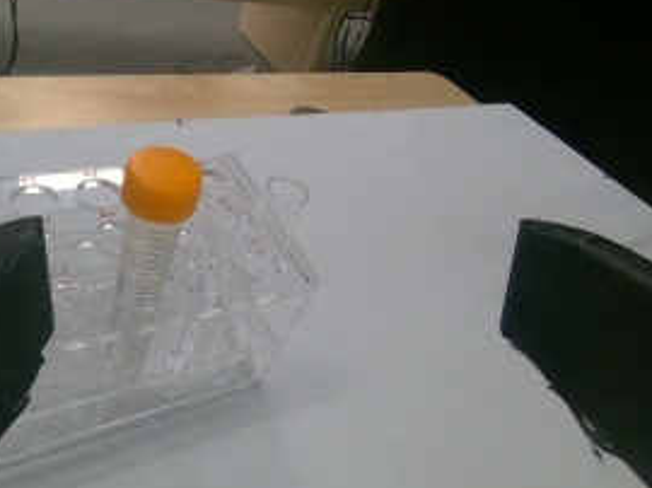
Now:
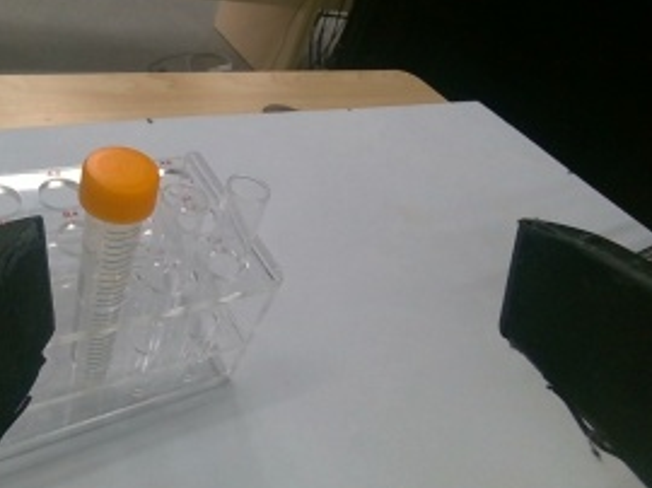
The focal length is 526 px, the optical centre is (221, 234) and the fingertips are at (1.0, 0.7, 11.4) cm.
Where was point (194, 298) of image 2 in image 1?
[229, 299]
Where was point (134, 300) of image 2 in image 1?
[169, 301]
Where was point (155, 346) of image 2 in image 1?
[189, 347]
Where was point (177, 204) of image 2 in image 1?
[214, 205]
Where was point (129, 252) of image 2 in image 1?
[169, 252]
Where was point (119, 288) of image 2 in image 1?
[157, 288]
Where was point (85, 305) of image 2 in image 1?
[123, 305]
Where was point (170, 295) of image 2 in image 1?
[205, 297]
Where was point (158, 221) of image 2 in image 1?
[196, 221]
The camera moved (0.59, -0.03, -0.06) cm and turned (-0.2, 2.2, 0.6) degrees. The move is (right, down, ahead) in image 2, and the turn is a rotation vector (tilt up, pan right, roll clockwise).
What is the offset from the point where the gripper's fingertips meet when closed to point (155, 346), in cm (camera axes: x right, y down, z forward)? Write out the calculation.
Same point in image 1: (189, 347)
Lens distortion: small
Corrected for the turn = (189, 347) rotated by (0.2, -2.2, -0.6) degrees = (170, 346)
Disparity in x = 170 - 155 = 15 px
Pixels from centre = 170 - 221 = -51 px
Depth = (focal length · move right - pixels from centre · move ahead) / disparity = (526 · 0.59 - (-51) · (-0.06)) / 15 = (310.34 - 3.06) / 15 = 307.28 / 15 = 20.5 cm
Right of the camera = (x - centre x) · depth / focal length = (155 - 221) · 20.5 / 526 = -2.6 cm
Down from the camera = (y - centre y) · depth / focal length = (346 - 234) · 20.5 / 526 = 4.4 cm
Offset = (right, down, depth) - fingertips = (-2.6, 4.4, 20.5) - (1.0, 0.7, 11.4) = (-3.6, 3.7, 9.1) cm
Between the fingers? no
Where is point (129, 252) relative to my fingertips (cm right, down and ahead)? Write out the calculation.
Same point in image 1: (169, 252)
Lens distortion: small
Corrected for the turn = (169, 252) rotated by (0.2, -2.2, -0.6) degrees = (149, 251)
Disparity in x = 149 - 129 = 20 px
Pixels from centre = 149 - 221 = -72 px
Depth = (focal length · move right - pixels from centre · move ahead) / disparity = (526 · 0.59 - (-72) · (-0.06)) / 20 = (310.34 - 4.32) / 20 = 306.02 / 20 = 15.3 cm
Right of the camera = (x - centre x) · depth / focal length = (129 - 221) · 15.3 / 526 = -2.7 cm
Down from the camera = (y - centre y) · depth / focal length = (252 - 234) · 15.3 / 526 = 0.5 cm
Offset = (right, down, depth) - fingertips = (-2.7, 0.5, 15.3) - (1.0, 0.7, 11.4) = (-3.7, -0.2, 3.9) cm
Between the fingers? no
